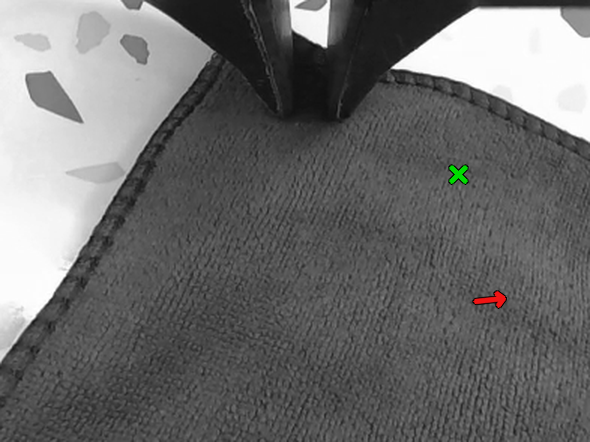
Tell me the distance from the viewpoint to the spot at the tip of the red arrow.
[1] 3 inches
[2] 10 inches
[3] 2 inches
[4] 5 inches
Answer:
4
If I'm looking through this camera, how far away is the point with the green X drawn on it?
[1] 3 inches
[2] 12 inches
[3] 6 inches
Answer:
3
